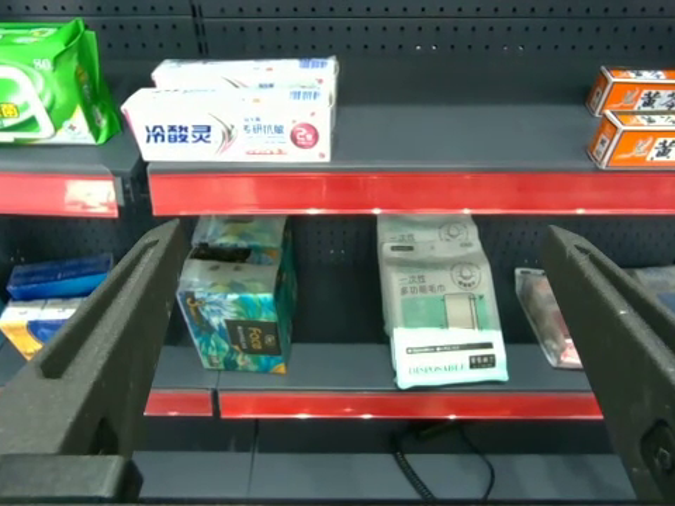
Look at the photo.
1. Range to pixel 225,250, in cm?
65cm.
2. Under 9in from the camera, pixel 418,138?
No.
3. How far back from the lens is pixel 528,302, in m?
0.82m.
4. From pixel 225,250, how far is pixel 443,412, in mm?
413mm.
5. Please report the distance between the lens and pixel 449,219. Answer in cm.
81cm.
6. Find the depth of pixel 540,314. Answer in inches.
31in.
